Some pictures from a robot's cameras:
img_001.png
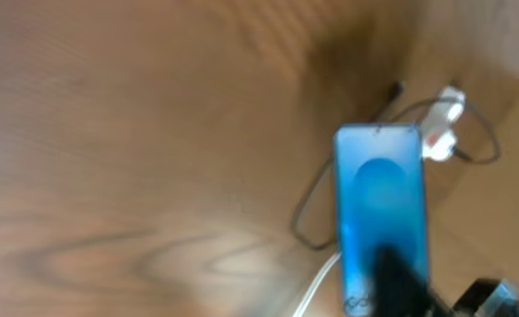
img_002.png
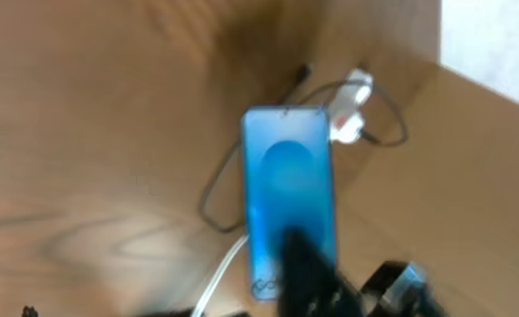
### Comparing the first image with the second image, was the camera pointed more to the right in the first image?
No.

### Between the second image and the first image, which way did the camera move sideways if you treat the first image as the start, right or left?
Right.

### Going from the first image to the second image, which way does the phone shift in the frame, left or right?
Left.

